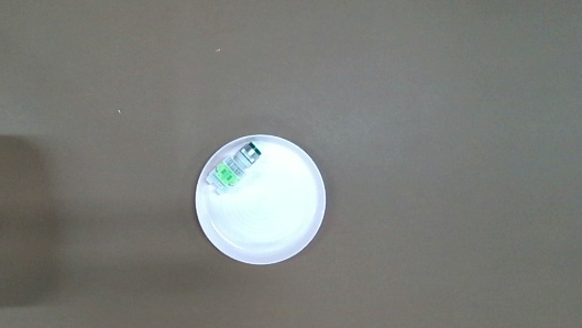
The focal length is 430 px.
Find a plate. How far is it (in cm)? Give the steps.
Location: (262, 221)
Edges: (260, 134), (260, 264)
Apparent size = 264 − 134 = 130 px
Real size ≈ 18.6 cm
Distance from the camera = focal length × real size ÷ apparent size = 430 × 18.6 ÷ 130 = 61.5 cm
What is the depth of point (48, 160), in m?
0.624
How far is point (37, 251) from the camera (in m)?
0.636
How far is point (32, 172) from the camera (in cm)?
62.6
